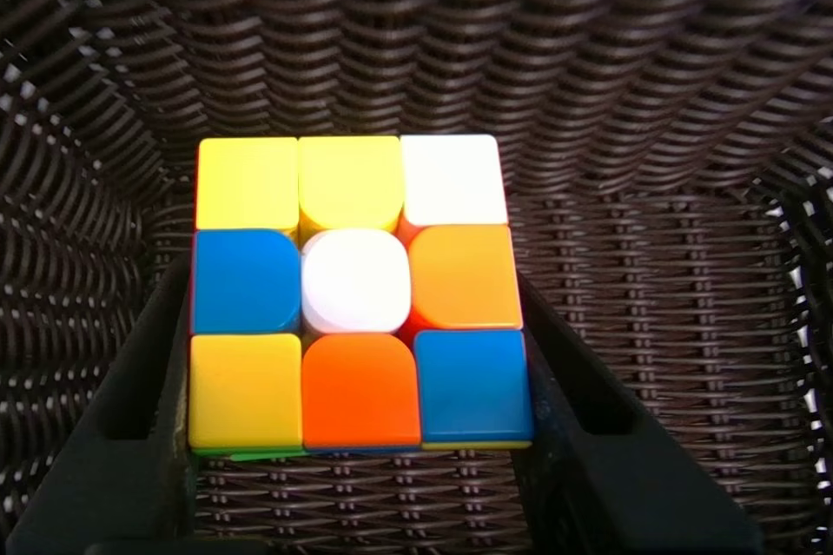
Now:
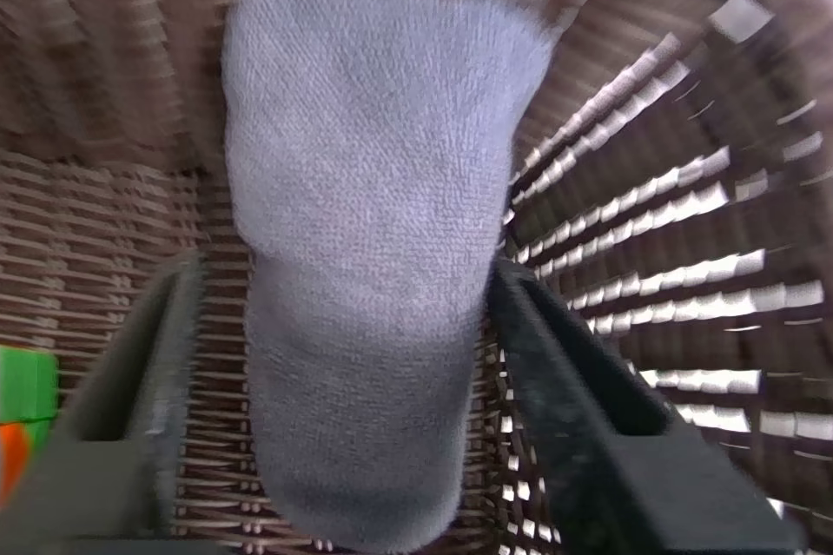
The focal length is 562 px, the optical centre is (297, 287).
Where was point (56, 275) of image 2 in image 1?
hidden
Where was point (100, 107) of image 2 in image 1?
hidden
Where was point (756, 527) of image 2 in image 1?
on the gripper
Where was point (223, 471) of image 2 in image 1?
hidden
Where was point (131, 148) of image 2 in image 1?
hidden
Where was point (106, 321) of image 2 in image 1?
hidden
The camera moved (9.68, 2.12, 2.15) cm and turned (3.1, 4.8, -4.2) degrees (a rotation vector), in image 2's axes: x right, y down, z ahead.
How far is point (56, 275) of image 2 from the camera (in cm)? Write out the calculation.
Same point in image 1: hidden, so can't triangulate
Depth ≈ 18.1 cm
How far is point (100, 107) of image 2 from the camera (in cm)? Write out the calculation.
Same point in image 1: hidden, so can't triangulate
Depth ≈ 16.6 cm
